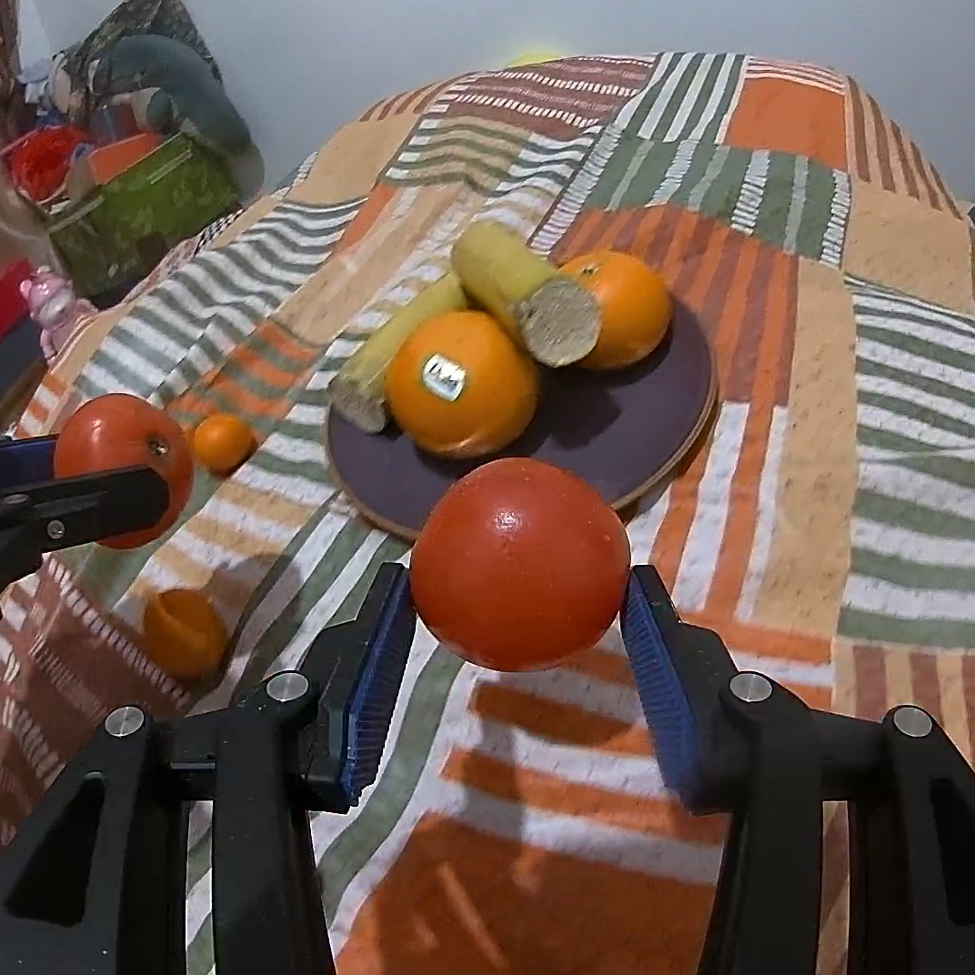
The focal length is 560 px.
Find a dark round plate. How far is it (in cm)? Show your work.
Location: (618, 430)
Edge pixels: (352, 500), (715, 382)
Span in pixels = √((715 − 352)² + (500 − 382)²) = 382 px
True span ≈ 16.8 cm
Depth = focal length × true span / span in pixels = 560 × 16.8 / 382 = 24.6 cm
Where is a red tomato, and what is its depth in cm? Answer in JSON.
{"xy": [521, 557], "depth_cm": 10.0}
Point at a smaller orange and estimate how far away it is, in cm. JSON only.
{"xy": [632, 295], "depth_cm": 25.0}
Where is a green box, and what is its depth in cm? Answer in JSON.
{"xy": [112, 237], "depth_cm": 115.2}
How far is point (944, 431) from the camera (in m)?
0.212
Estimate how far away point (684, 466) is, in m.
0.225
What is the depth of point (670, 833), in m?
0.129
